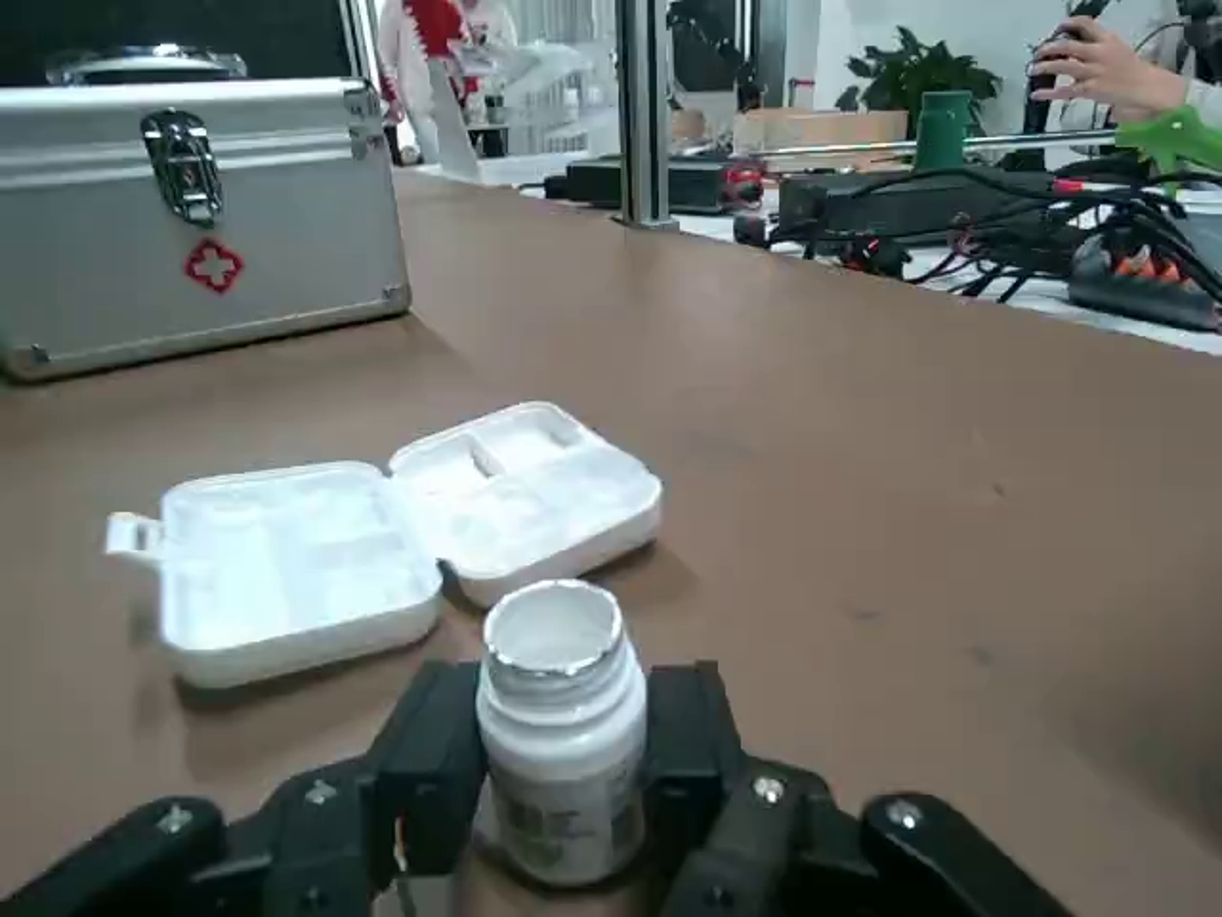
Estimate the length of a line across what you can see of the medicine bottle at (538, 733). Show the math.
True size ≈ 2.8 cm
Opposite edges: (480, 733), (646, 733)
Size in pixels = 646 - 480 = 166 px
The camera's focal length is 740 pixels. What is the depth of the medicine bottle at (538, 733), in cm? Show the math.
Distance = focal length * true size / size in pixels = 740 * 2.8 / 166 = 12.5 cm
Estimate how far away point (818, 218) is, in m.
0.70
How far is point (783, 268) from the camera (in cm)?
62.8
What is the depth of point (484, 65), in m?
1.41
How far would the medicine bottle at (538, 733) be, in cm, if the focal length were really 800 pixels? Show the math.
Distance = focal length * true size / size in pixels = 800 * 2.8 / 166 = 13.5 cm
